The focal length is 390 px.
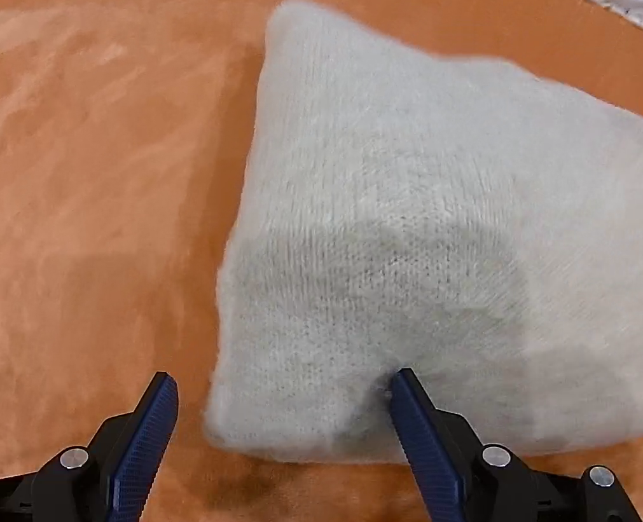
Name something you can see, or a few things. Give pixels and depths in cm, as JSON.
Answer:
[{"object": "orange blanket", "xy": [25, 235], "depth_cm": 17.9}, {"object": "grey knit garment", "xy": [439, 235], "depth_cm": 13.1}]

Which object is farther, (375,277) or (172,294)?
(172,294)

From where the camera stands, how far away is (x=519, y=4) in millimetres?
444

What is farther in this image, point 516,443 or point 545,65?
point 545,65

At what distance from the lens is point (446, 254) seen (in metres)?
0.130

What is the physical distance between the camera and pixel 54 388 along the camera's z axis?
14.6 centimetres

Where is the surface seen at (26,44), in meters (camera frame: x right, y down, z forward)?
(-0.296, -0.232, 0.273)

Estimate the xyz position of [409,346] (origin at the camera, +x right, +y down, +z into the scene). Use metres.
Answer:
(0.029, 0.028, 0.125)

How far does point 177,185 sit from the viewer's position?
20.7cm

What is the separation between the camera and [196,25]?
0.965 feet

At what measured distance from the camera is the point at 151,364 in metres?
0.160

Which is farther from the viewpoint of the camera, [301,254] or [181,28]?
[181,28]

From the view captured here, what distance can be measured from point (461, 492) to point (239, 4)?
0.406 meters

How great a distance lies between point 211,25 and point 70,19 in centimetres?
17.6

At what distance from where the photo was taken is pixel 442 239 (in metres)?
0.131

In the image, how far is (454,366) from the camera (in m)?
0.128

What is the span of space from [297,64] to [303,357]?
151 mm

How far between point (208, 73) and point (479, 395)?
10.54 inches
